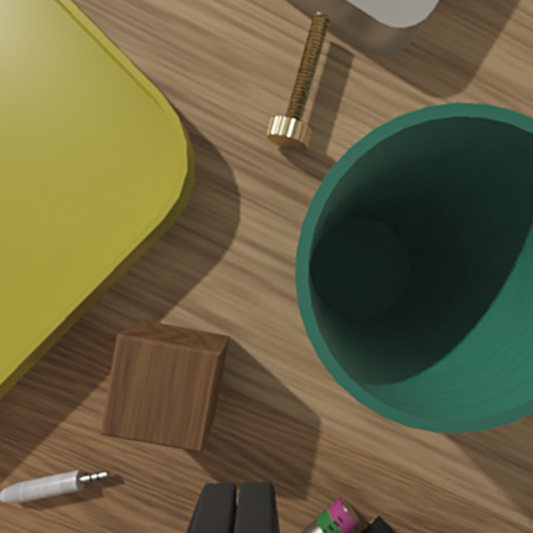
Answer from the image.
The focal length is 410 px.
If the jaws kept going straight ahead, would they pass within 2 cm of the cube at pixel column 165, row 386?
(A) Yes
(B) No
(B)
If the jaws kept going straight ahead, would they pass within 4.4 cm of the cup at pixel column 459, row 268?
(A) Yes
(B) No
(B)
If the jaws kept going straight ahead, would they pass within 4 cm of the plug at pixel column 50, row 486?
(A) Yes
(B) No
(B)
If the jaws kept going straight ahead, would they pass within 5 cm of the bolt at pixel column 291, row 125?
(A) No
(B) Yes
(A)
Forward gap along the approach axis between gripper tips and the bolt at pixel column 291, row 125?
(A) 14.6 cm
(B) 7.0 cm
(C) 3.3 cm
(B)
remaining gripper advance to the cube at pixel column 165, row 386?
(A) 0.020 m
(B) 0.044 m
(B)
